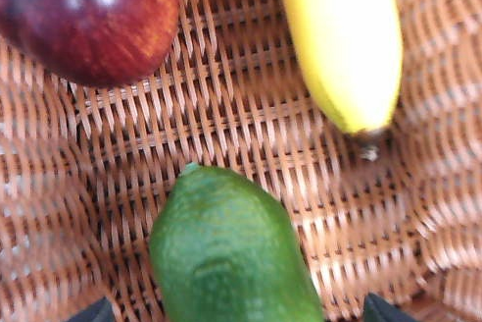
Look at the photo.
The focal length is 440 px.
Look at the dark red apple: is the avocado to its left or its right in the photo?
right
Will the fingertips go beyond the yellow banana if the gripper is pushed forward 0.03 m? Reply YES or NO.
NO
Which way along the left-right axis of the frame is the yellow banana from the hand?
right
To back off from the wicker basket near <467, 212>, should the gripper slide right or left?
left
On the screen, which way vertically is the yellow banana from the avocado? Up or down?
up
in the photo, does the avocado have to go down or up to get to the wicker basket near <467, 212>?
up
From the avocado, is the dark red apple down or up in the frame?
up
